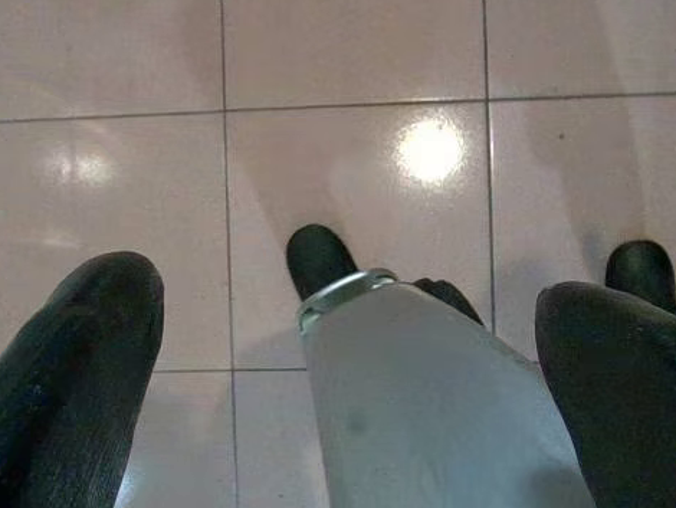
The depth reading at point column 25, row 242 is 64.8 centimeters.
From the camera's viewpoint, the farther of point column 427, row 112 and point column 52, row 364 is point column 427, row 112.
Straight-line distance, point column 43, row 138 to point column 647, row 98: 66.3 centimeters.
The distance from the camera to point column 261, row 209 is 64.0 centimeters.
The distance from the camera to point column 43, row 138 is 64.4 centimeters.
